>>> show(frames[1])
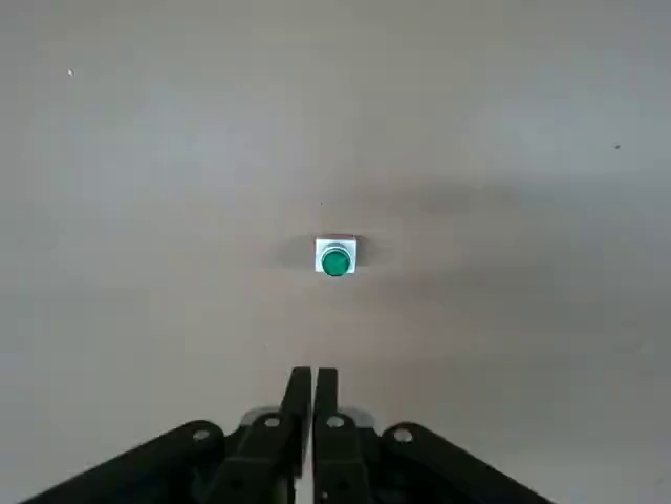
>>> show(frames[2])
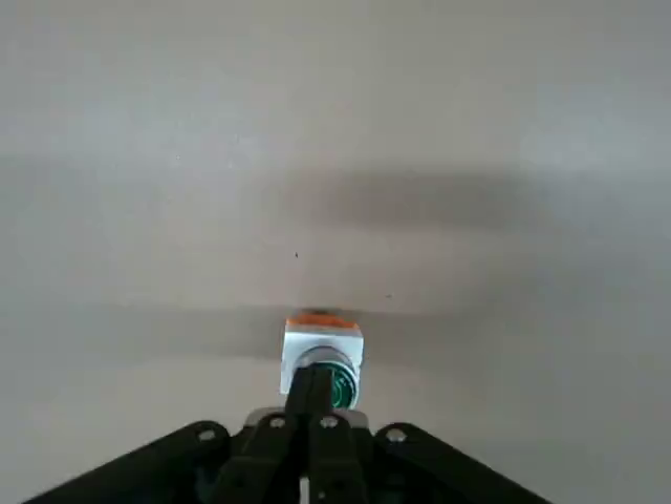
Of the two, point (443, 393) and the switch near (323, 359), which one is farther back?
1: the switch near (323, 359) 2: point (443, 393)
2
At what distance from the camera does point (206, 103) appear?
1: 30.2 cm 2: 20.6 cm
2
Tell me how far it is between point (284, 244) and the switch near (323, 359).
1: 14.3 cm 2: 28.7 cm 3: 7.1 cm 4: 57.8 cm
3
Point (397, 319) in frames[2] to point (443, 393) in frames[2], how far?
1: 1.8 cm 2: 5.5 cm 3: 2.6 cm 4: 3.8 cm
2
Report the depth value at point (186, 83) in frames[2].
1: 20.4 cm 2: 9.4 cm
1
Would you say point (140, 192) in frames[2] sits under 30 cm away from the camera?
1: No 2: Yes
2
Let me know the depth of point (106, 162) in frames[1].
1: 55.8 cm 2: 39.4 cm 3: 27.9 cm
2
